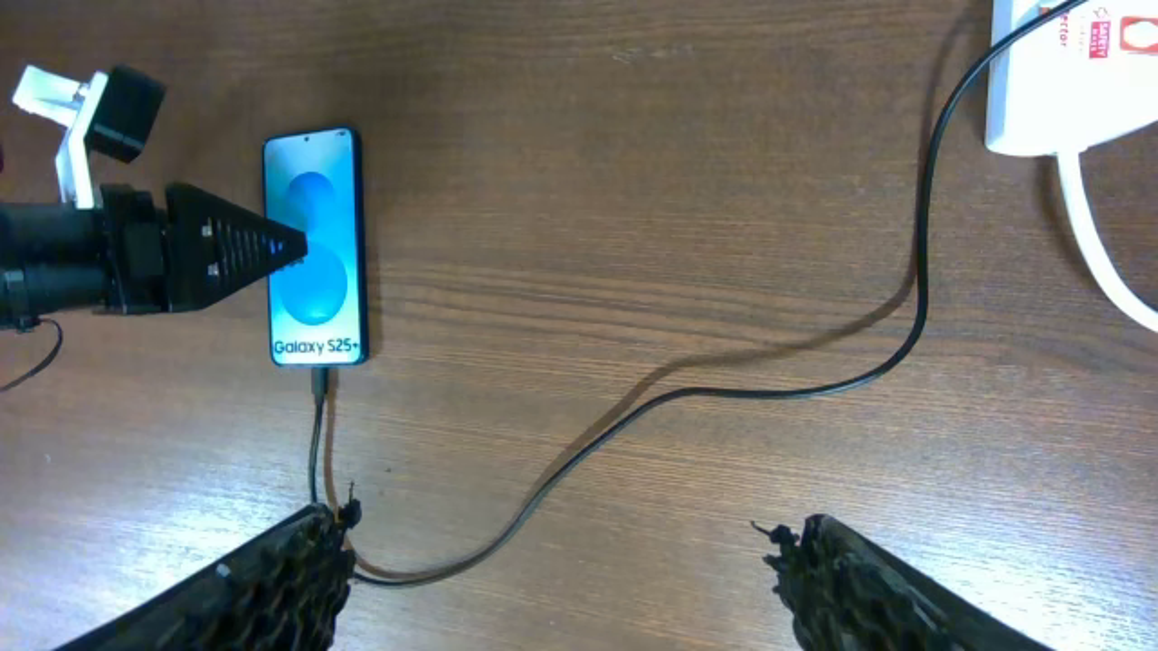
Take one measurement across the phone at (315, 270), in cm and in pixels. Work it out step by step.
True span ≈ 15.9 cm
Opposite edges: (310, 132), (320, 363)
Span in the image = √((320 − 310)² + (363 − 132)²) = 231 px
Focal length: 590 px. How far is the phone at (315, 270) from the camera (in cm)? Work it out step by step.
Depth = focal length × true span ÷ span in the image = 590 × 15.9 ÷ 231 = 40.6 cm
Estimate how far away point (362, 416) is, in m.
0.401
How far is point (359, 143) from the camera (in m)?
0.399
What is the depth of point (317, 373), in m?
0.408
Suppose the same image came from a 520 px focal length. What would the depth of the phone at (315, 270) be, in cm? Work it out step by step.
Depth = focal length × true span ÷ span in the image = 520 × 15.9 ÷ 231 = 35.8 cm
